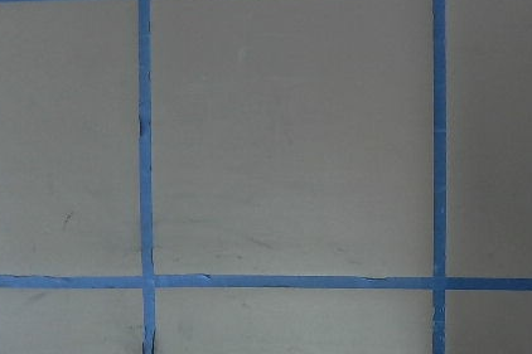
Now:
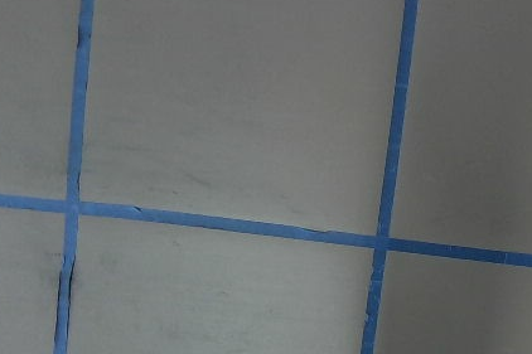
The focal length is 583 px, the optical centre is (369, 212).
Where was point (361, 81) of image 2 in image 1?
[401, 131]
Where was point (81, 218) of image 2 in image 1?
[157, 291]
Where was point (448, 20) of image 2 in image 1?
[476, 63]
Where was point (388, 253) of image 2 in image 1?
[447, 293]
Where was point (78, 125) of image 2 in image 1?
[147, 205]
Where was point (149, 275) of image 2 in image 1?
[223, 337]
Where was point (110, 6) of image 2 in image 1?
[165, 95]
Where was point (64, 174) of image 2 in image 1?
[139, 252]
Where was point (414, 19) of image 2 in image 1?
[444, 66]
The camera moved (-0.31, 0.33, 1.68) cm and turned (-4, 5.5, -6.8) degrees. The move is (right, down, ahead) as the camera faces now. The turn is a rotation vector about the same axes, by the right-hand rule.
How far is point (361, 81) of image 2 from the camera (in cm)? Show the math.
Match in image 1: (401, 131)
Lens distortion: small
Without the rotation = (401, 131) rotated by (4, -5.5, 6.8) degrees = (357, 90)
Parallax in y = 90 - 81 = 9 px, too small to triangulate
Depth ~ 44.3 cm
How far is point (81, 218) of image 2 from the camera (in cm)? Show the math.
Match in image 1: (157, 291)
Lens distortion: small
Without the rotation = (157, 291) rotated by (4, -5.5, 6.8) degrees = (87, 222)
Parallax in x = 87 - 81 = 6 px, too small to triangulate
Depth ~ 45.3 cm
